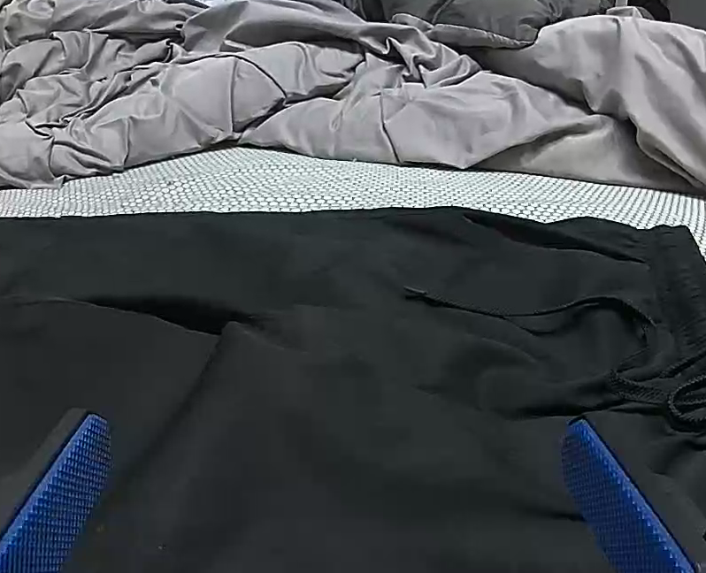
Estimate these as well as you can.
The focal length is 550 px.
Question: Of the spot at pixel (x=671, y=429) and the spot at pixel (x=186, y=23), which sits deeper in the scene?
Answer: the spot at pixel (x=186, y=23)

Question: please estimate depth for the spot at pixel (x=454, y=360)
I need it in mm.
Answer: roughly 265 mm

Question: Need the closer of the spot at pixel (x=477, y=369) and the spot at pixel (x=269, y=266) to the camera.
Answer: the spot at pixel (x=477, y=369)

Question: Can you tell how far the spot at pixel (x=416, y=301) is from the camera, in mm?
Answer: roughly 327 mm

